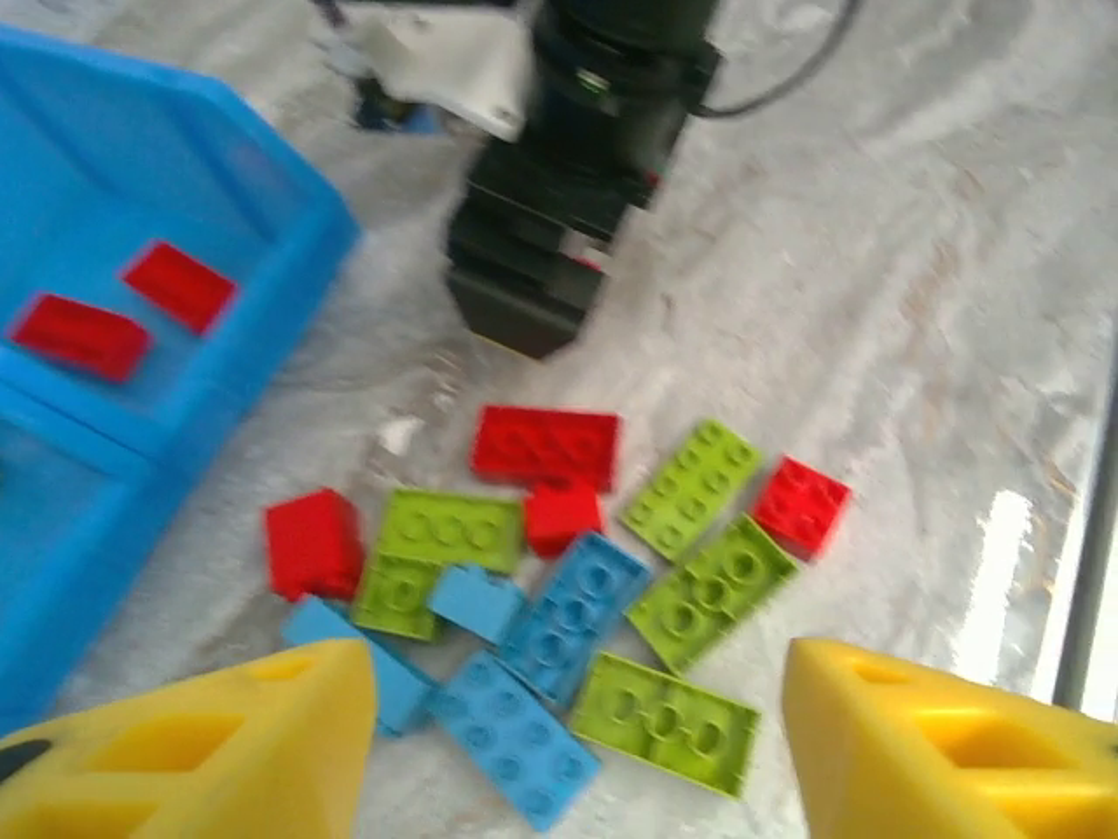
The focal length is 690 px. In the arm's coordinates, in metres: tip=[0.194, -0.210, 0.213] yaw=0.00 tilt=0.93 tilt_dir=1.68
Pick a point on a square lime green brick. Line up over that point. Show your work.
Square lime green brick: at (692, 733)
Going straight down, the gripper lands at: (647, 736)
Error right in the image ~ 0.016 m
Error up in the image ~ 0.001 m
Image right, in the arm's axes = (cos(yaw), sin(yaw)) = (cos(0.00), sin(0.00)) = (1.000, 0.000)
Image up, in the arm's axes = (-sin(yaw), cos(yaw)) = (0.000, 1.000)
Move = error right * image right + error up * image up = 0.016 * (1.000, 0.000) + 0.001 * (0.000, 1.000) = (0.016, 0.001) m
Goal = tip + move = (0.194, -0.210) + (0.016, 0.001) = (0.210, -0.209) m
Length of the move = sqrt(0.016**2 + 0.001**2) = 0.016 m
Lined up already (within 0.02 m)? 0.016 < 0.02, so yes
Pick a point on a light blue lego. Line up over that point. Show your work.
Light blue lego: at (517, 743)
Going straight down, the gripper lands at: (647, 736)
Error right in the image ~ -0.048 m
Error up in the image ~ -0.002 m
Image right, in the arm's axes = (cos(yaw), sin(yaw)) = (cos(0.00), sin(0.00)) = (1.000, 0.000)
Image up, in the arm's axes = (-sin(yaw), cos(yaw)) = (0.000, 1.000)
Move = error right * image right + error up * image up = -0.048 * (1.000, 0.000) + (-0.002) * (0.000, 1.000) = (-0.048, -0.002) m
Goal = tip + move = (0.194, -0.210) + (-0.048, -0.002) = (0.146, -0.212) m
Length of the move = sqrt((-0.048)**2 + (-0.002)**2) = 0.048 m
Lined up already (within 0.02 m)? 0.048 >= 0.02, so no
